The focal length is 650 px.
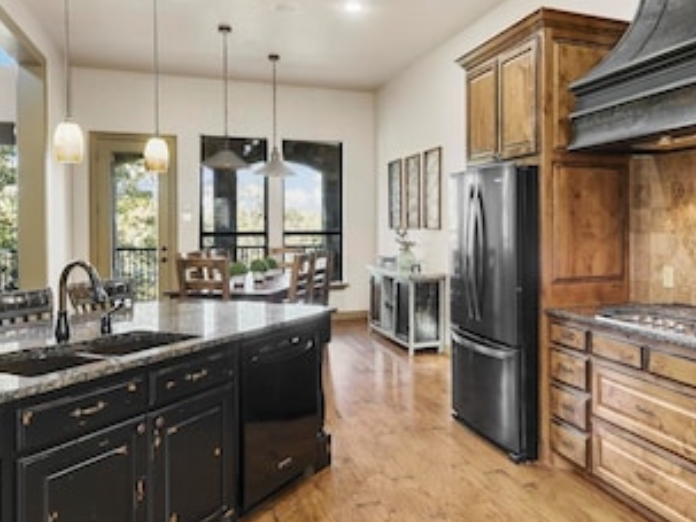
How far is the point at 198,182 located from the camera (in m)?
8.46

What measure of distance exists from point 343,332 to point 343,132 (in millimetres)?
2784

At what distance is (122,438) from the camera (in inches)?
95.9

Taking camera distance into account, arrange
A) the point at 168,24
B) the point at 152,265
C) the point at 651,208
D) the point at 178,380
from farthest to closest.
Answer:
1. the point at 152,265
2. the point at 168,24
3. the point at 651,208
4. the point at 178,380

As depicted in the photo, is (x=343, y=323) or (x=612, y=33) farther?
(x=343, y=323)

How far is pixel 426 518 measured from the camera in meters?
3.08

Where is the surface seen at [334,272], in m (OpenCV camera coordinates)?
(-0.14, 0.14, 9.01)

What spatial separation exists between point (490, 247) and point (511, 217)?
1.00ft

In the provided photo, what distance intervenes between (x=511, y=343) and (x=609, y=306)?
0.60 metres

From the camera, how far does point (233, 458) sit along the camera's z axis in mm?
3001

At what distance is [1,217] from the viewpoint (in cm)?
865

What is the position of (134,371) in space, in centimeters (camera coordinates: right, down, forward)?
(-75, 39, 248)

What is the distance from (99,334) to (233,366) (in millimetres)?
563

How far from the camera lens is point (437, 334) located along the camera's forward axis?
657 centimetres

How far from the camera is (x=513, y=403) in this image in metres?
3.70

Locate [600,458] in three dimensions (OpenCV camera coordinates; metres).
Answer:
(1.28, 0.99, 3.17)

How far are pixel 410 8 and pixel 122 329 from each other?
3.90m

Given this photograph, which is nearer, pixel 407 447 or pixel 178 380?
pixel 178 380

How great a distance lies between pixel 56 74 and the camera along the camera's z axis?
7.12 m

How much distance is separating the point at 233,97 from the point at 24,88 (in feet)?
8.42

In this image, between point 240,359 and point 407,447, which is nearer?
point 240,359

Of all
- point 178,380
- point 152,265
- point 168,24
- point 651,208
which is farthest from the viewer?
point 152,265

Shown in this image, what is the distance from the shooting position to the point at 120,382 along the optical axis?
2421 millimetres
